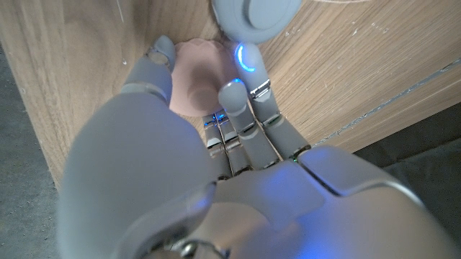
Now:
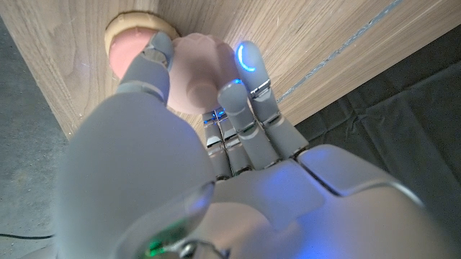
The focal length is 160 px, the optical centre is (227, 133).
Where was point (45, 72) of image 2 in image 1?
[61, 162]
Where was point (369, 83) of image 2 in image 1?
[365, 149]
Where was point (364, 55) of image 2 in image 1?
[360, 133]
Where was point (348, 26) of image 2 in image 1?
[346, 118]
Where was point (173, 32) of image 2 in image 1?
hidden
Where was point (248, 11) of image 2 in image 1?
hidden
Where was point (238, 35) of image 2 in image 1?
hidden
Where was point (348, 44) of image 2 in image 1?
[346, 128]
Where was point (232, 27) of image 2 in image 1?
hidden
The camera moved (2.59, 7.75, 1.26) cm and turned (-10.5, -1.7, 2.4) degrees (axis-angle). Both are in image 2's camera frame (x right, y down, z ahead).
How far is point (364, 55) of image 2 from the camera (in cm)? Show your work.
In image 1: (360, 133)
Lens distortion: small, but non-square pixels can throw off triangulation
Depth ~ 35.8 cm
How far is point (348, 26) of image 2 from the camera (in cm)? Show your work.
In image 1: (346, 118)
Lens distortion: small, but non-square pixels can throw off triangulation
Depth ~ 27.2 cm
